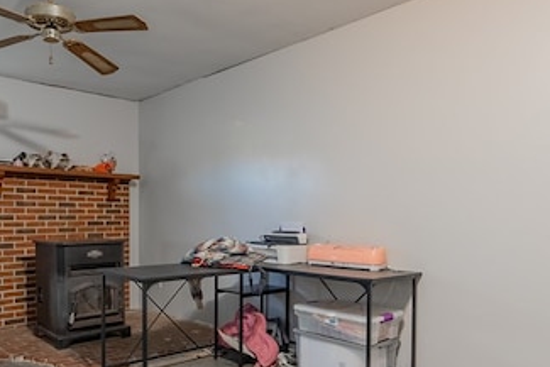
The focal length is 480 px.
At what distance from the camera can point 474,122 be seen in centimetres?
285

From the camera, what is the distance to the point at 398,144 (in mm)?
3147

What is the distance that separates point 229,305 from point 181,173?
1431mm

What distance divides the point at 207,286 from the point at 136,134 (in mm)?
2053

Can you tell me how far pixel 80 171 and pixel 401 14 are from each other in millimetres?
3140

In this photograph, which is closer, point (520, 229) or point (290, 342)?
point (520, 229)

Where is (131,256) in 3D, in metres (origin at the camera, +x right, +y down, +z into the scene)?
(-1.66, 0.84, 5.20)

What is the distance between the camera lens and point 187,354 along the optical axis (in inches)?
139

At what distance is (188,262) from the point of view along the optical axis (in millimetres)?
3363

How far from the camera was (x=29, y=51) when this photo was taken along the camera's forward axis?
3599 millimetres

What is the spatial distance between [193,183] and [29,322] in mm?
2092

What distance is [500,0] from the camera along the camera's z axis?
2.83m

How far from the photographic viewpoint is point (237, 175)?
4.15m

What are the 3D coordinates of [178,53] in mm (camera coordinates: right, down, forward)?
(-800, -1034, 3873)

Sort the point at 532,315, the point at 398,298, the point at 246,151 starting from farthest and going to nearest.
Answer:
the point at 246,151, the point at 398,298, the point at 532,315

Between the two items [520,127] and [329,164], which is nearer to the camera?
[520,127]

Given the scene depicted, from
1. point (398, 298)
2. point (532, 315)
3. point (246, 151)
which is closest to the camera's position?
point (532, 315)

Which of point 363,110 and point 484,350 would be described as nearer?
point 484,350

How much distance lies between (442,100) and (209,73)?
221 cm

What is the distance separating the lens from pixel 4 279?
161 inches

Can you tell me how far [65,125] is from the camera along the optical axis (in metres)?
4.68

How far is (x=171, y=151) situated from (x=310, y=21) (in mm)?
2092

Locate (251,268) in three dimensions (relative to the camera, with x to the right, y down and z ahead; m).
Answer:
(-0.17, 0.57, 3.12)
